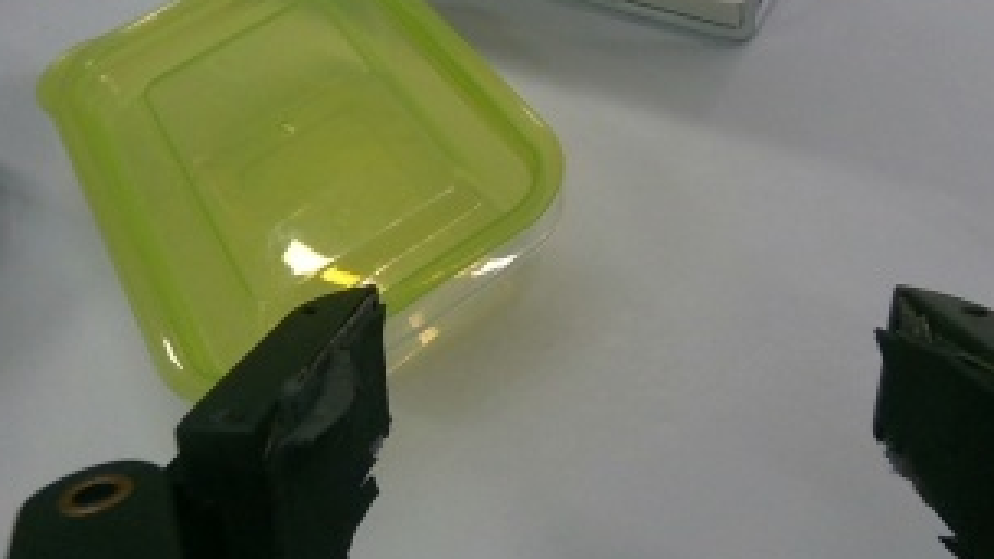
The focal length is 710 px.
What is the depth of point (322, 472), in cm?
7.7
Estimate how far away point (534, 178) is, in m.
0.180
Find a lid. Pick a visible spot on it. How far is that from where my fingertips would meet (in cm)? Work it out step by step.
Where the fingertips would meet: at (627, 331), depth ≈ 11.2 cm
Lid: at (308, 152), depth ≈ 20.1 cm
Ahead = object depth - fingertip depth = 20.1 - 11.2 = 8.9 cm
Right of the fingertips ≈ -8.3 cm
Down from the fingertips ≈ -4.6 cm
Straight-line distance = √(ahead² + right² + down²) = √(8.9² + (-8.3)² + (-4.6)²) = 13.0 cm
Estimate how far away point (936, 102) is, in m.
0.239
